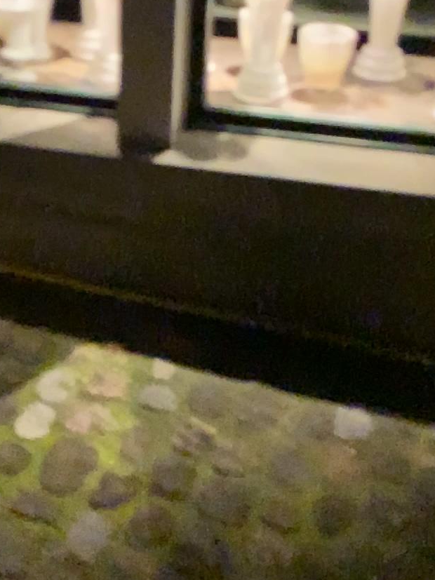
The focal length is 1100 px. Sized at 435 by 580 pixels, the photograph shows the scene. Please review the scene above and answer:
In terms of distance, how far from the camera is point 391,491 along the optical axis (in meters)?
2.03

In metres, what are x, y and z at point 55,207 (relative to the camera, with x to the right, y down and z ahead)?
(-0.36, -0.18, 2.40)

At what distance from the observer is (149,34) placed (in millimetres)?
2227

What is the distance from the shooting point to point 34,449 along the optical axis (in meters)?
2.00

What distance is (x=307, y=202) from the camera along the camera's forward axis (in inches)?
88.9

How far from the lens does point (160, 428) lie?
2.10 m

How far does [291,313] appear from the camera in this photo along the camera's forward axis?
2.41m

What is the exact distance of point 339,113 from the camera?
2467 mm

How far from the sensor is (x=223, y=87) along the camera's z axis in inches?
93.6

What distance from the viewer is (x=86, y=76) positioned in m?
2.87
